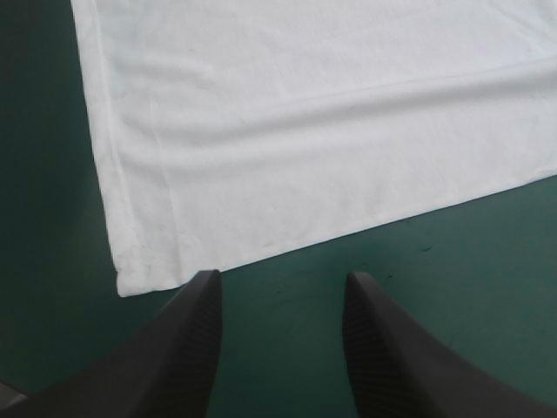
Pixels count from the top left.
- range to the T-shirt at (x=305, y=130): 326 mm.
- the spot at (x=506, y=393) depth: 67 mm.
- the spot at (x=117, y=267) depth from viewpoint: 337 mm.
